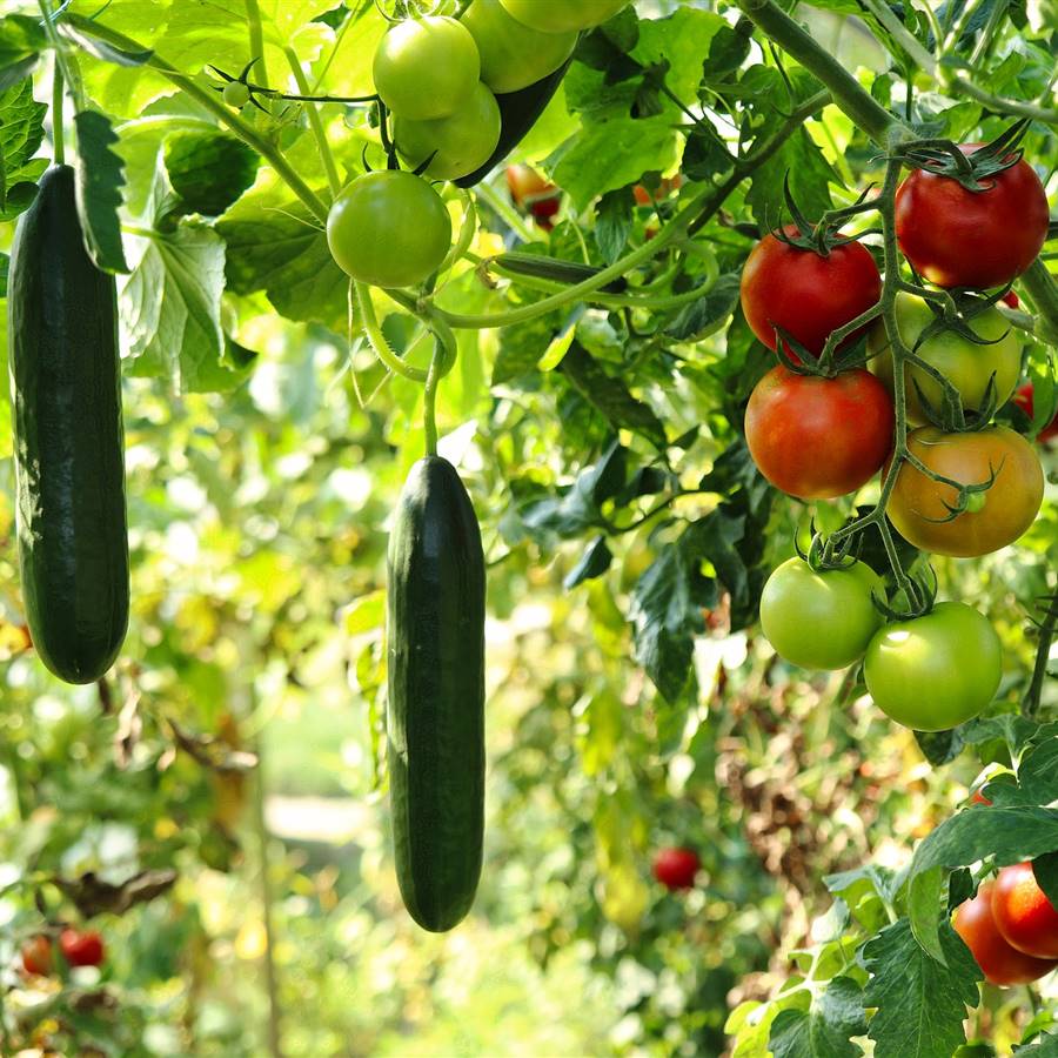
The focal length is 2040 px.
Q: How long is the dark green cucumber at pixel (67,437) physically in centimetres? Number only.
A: 21.6
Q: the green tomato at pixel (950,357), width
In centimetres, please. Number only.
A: 6.9
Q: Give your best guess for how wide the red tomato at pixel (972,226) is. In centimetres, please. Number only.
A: 6.6
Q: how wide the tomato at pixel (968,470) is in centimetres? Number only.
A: 7.0
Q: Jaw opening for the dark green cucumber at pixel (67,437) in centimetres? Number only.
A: 4.5
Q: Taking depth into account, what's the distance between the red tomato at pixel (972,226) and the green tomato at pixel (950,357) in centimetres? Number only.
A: 6.3
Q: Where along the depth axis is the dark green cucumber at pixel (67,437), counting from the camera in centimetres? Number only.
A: 85.1
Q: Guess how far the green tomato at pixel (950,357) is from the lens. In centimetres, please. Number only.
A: 90.6
